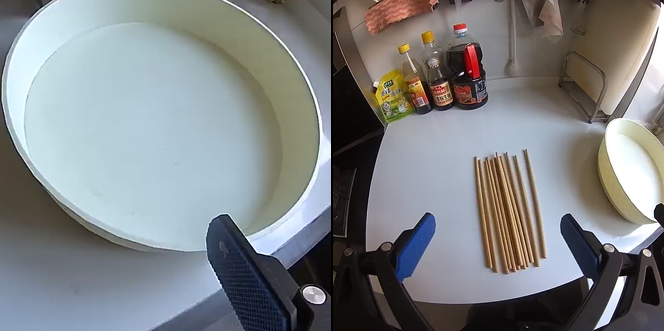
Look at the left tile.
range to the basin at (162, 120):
33 cm
